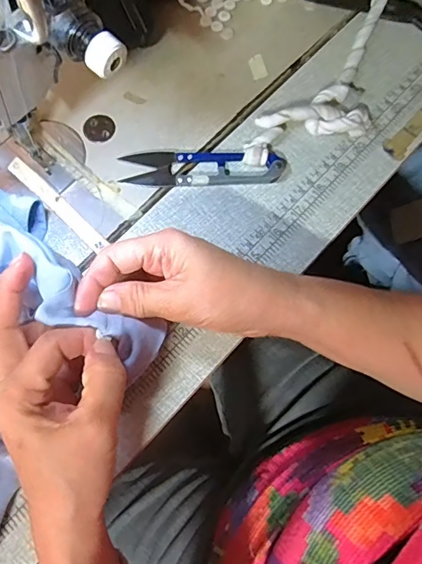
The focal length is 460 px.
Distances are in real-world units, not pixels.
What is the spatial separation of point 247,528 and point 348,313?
218mm

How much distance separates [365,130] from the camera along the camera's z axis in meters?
0.368

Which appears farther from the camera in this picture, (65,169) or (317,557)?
(65,169)

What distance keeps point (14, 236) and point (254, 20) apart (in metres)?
0.279

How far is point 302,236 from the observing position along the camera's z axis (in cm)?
34.2

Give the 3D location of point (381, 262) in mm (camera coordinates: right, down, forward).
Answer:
(218, -26, 615)

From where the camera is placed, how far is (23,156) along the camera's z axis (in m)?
0.335

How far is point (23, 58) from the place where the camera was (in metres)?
0.223

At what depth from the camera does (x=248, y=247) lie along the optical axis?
1.098 feet

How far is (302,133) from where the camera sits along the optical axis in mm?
364

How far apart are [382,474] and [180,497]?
22.8cm

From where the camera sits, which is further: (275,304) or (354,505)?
(354,505)

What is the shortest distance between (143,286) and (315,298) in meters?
0.100

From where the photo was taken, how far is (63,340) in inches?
9.54

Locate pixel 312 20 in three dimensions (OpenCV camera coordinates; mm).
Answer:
(84, -222, 393)

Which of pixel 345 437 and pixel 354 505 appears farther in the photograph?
pixel 345 437

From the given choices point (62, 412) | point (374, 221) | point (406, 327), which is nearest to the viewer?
point (62, 412)

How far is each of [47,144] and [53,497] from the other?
0.813ft

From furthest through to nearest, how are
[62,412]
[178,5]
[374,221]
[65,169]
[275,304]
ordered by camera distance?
[374,221] → [178,5] → [65,169] → [275,304] → [62,412]

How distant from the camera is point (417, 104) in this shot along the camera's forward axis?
1.254ft

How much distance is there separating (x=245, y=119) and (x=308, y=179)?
71 millimetres

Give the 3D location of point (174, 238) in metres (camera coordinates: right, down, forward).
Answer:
(-0.022, -0.025, 0.262)

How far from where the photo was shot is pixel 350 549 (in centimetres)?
29.5
